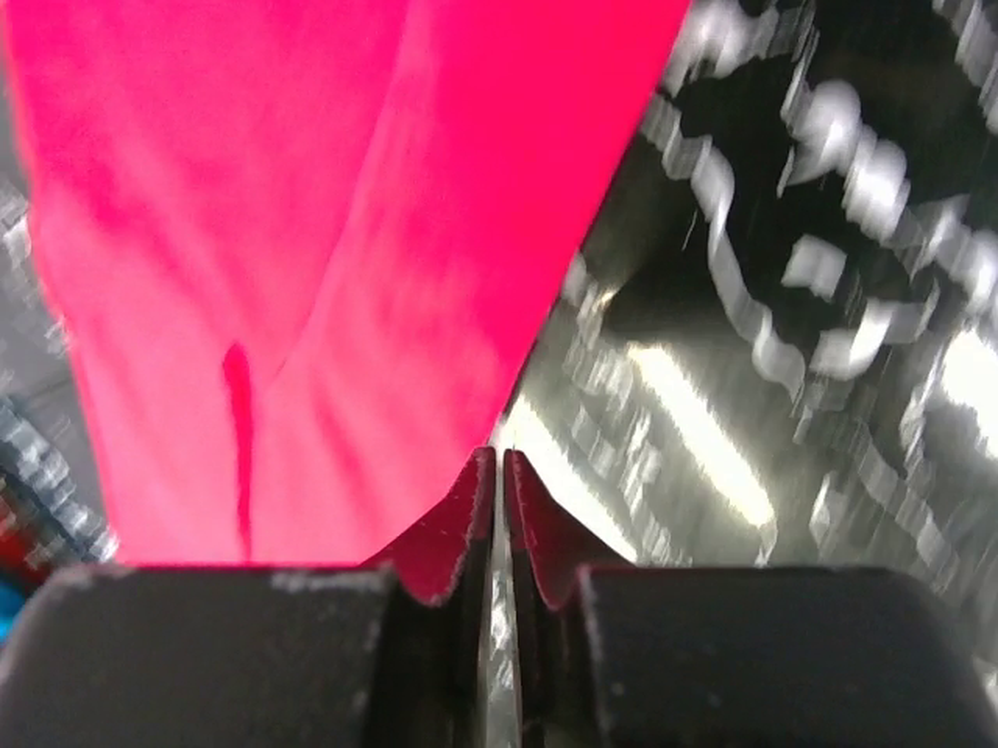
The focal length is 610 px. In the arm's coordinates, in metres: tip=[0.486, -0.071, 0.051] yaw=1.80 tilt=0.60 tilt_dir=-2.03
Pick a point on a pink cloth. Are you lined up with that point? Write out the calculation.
Pink cloth: at (314, 211)
Where the gripper would land if lowered vertically: (566, 383)
Error right in the image ≈ -0.088 m
Error up in the image ≈ 0.043 m
Image right, in the arm's axes = (cos(yaw), sin(yaw)) = (cos(1.80), sin(1.80)) = (-0.227, 0.974)
Image up, in the arm's axes = (-sin(yaw), cos(yaw)) = (-0.974, -0.227)
Move = error right × image right + error up × image up = -0.088 × (-0.227, 0.974) + 0.043 × (-0.974, -0.227) = (-0.022, -0.095) m
Goal = tip + move = (0.486, -0.071) + (-0.022, -0.095) = (0.464, -0.166) m
Distance to move = √((-0.022)² + (-0.095)²) = 0.098 m
Lined up (within 0.02 m)? 0.098 ≥ 0.02, so no
